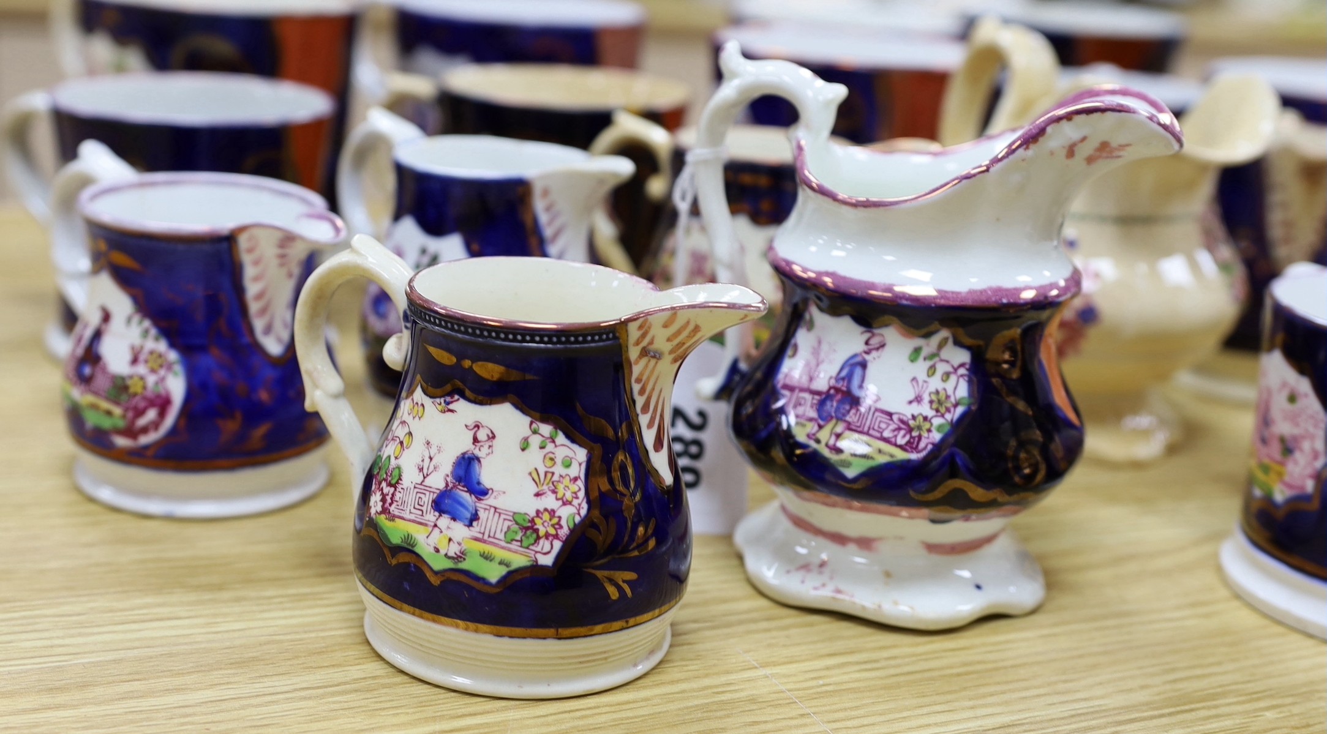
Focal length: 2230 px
- Could a parallel gripper set to 4.3 cm close around the ceramic mug at x=519, y=466?
1: Yes
2: No
- 2
- Which is closest to the camera between the ceramic mug at x=519, y=466 and the cobalt blue mug at x=187, y=337?
1: the cobalt blue mug
2: the ceramic mug
- 2
